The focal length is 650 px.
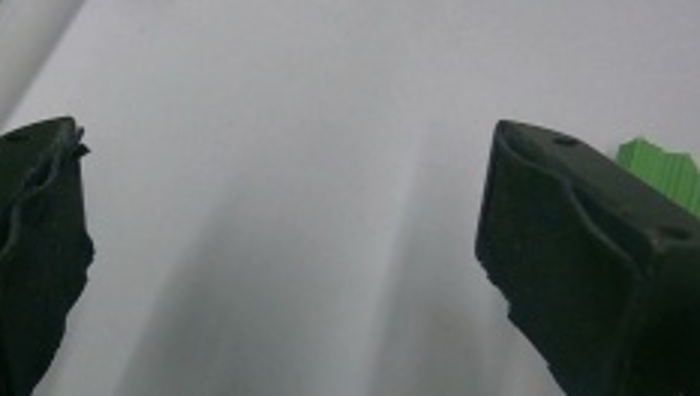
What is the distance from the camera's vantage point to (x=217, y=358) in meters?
0.111

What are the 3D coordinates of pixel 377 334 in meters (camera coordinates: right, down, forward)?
(0.004, 0.023, 0.114)

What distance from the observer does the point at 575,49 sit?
146 millimetres

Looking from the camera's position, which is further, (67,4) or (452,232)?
(67,4)

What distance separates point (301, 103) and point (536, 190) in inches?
2.46

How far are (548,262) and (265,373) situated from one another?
1.96 inches

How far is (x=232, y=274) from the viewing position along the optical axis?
0.389 ft

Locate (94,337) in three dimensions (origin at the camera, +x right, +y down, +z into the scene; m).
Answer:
(-0.046, 0.025, 0.111)

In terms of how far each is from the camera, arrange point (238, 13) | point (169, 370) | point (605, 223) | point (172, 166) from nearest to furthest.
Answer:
1. point (605, 223)
2. point (169, 370)
3. point (172, 166)
4. point (238, 13)

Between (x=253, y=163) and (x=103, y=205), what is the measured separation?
0.031 m

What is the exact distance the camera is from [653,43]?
0.481ft

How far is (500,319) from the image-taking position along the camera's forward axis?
116mm

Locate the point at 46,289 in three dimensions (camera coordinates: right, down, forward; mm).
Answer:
(-37, 11, 75)

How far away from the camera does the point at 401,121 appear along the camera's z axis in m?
0.136

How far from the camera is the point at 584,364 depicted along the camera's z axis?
81 mm

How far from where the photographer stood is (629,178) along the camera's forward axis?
86 millimetres

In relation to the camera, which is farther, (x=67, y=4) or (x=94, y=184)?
(x=67, y=4)

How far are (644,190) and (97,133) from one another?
0.102m

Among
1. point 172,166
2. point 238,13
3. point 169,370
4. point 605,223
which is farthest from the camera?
point 238,13

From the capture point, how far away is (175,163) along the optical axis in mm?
130

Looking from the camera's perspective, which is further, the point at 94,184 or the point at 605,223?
the point at 94,184

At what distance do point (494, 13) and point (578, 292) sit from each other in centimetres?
8.6

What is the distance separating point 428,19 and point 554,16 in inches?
1.05
